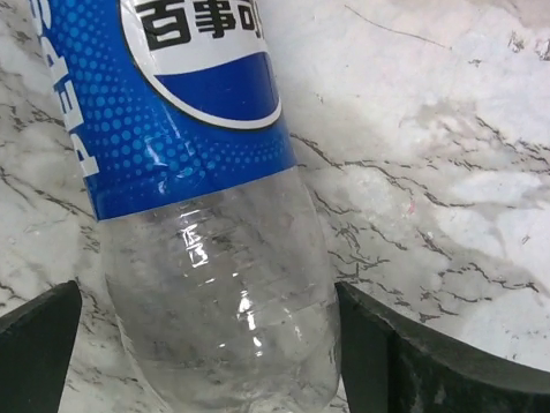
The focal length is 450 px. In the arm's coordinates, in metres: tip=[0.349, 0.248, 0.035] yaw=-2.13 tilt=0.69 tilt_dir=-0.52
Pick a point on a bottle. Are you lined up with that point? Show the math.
Bottle: at (153, 40)
Spot straight below the gripper: (202, 293)
Error right in the picture ≈ -0.006 m
Error up in the picture ≈ 0.070 m
Picture right, in the arm's axes = (cos(yaw), sin(yaw)) = (cos(-2.13), sin(-2.13)) = (-0.531, -0.848)
Picture up, in the arm's axes = (-sin(yaw), cos(yaw)) = (0.848, -0.531)
Move = error right * picture right + error up * picture up = -0.006 * (-0.531, -0.848) + 0.070 * (0.848, -0.531) = (0.063, -0.032) m
Target = tip + move = (0.349, 0.248) + (0.063, -0.032) = (0.412, 0.216) m
Length of the move = sqrt(0.063^2 + (-0.032)^2) = 0.071 m
Lined up (within 0.02 m)? 0.071 >= 0.02, so no
